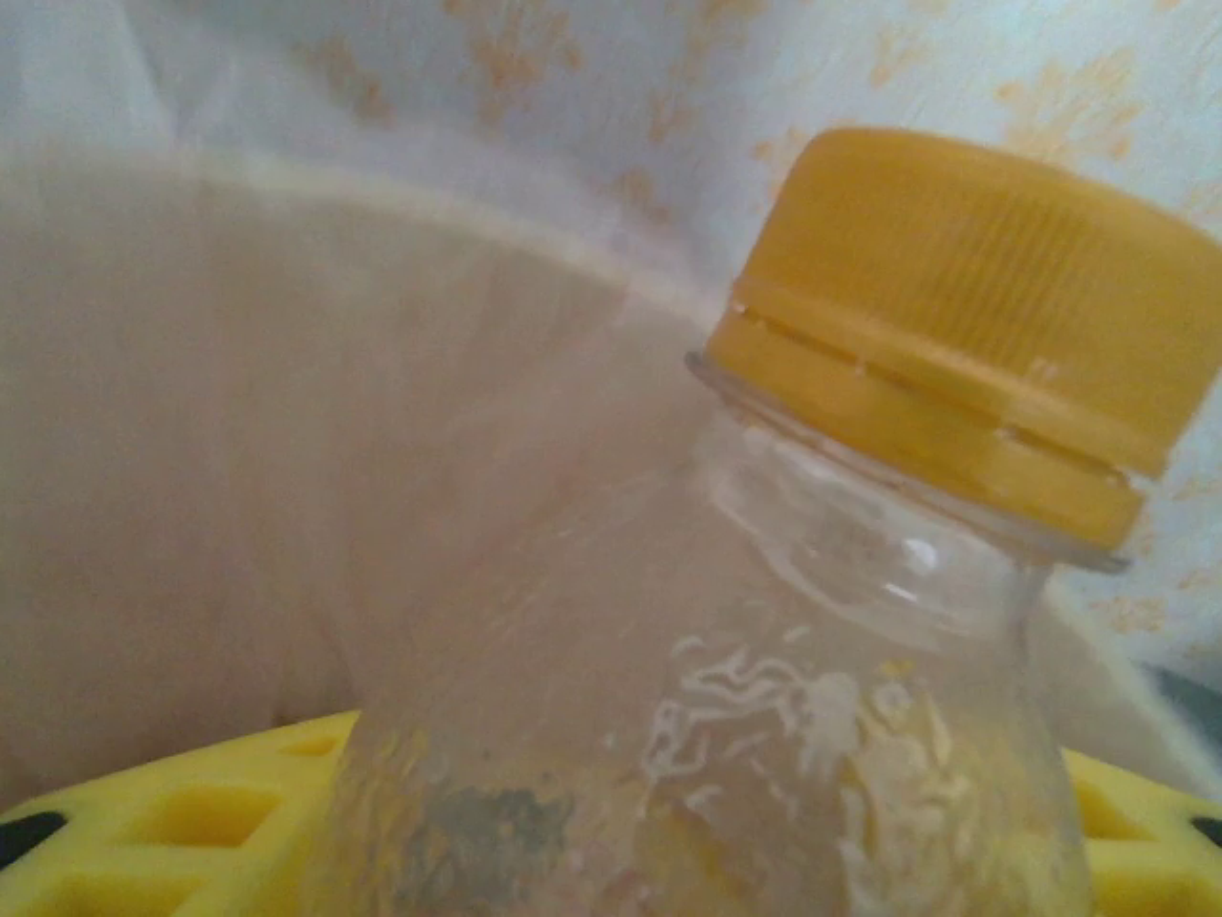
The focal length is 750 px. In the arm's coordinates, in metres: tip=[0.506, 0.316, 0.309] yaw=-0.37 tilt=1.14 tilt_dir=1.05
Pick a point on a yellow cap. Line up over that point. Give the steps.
Yellow cap: at (955, 325)
Going straight down, the gripper lands at: (621, 733)
Gap right in the image ≈ 0.011 m
Gap up in the image ≈ 0.017 m
Image right, in the arm's axes = (cos(yaw), sin(yaw)) = (cos(-0.37), sin(-0.37)) = (0.932, -0.362)
Image up, in the arm's axes = (-sin(yaw), cos(yaw)) = (0.362, 0.932)
Move = gap right × image right + gap up × image up = 0.011 × (0.932, -0.362) + 0.017 × (0.362, 0.932) = (0.016, 0.012) m
New position = tip + move = (0.506, 0.316) + (0.016, 0.012) = (0.522, 0.328) m
Distance to move = √(0.016² + 0.012²) = 0.02000 m
Lined up before moving (within 0.02 m)? 0.02000 ≥ 0.02, so no
